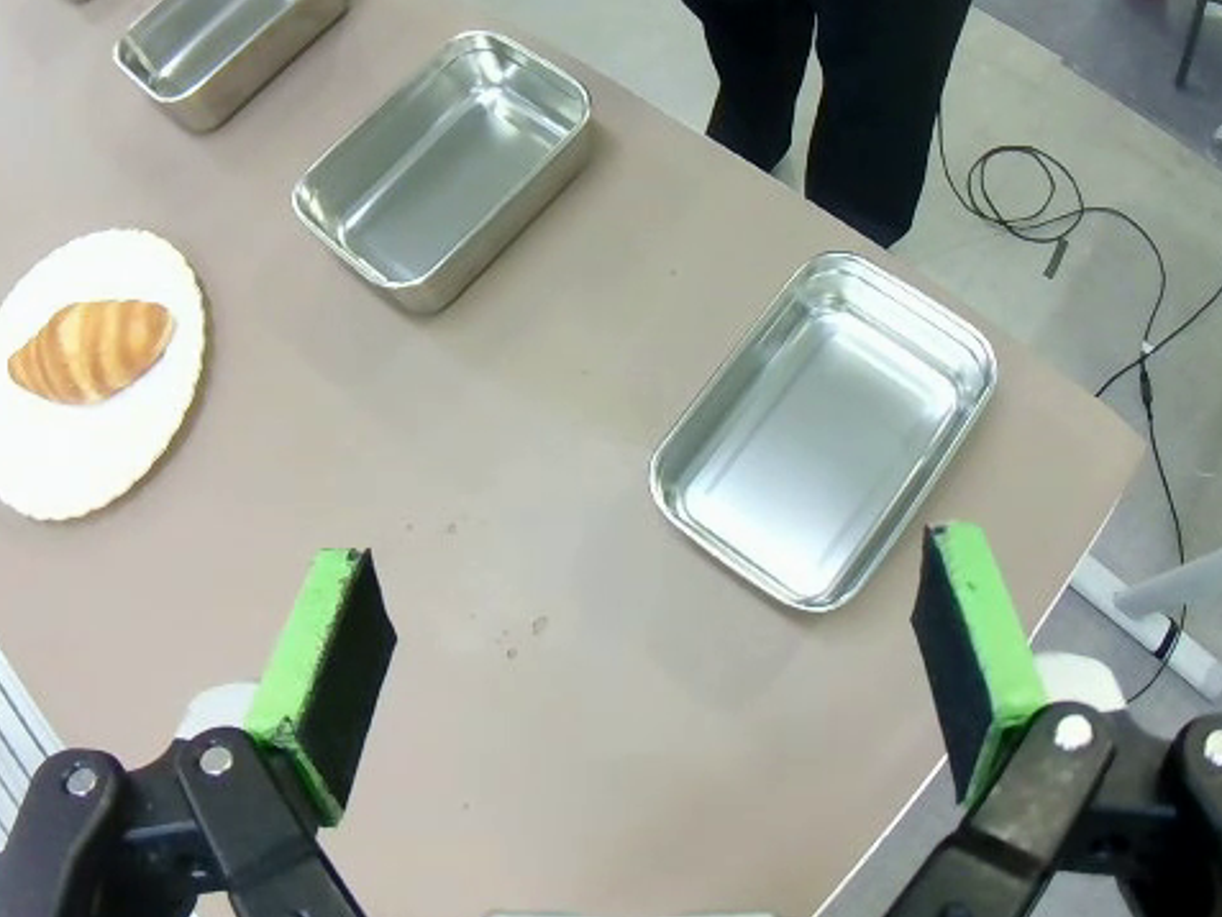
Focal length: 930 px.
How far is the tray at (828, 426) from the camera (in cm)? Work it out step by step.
Physical span: about 13.7 cm
Edges: (728, 359), (922, 500)
Apparent span = sqrt((922 - 728)^2 + (500 - 359)^2) = 240 px
Distance from the camera = focal length * physical span / apparent span = 930 * 13.7 / 240 = 53.1 cm
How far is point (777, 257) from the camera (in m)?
0.57
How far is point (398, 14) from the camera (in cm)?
69.4
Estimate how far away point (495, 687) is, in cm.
48.9
